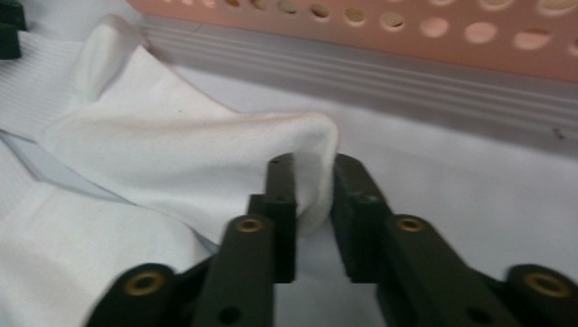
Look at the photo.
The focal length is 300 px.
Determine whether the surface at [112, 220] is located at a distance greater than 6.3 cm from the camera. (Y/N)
Y
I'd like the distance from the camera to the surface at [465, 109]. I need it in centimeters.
Roughly 12.0 cm
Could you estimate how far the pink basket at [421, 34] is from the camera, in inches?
Roughly 4.5 in
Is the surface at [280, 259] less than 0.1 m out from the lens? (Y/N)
Y
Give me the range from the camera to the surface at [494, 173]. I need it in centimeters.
Roughly 11.0 cm
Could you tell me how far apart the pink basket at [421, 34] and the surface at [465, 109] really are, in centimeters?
Roughly 3.5 cm
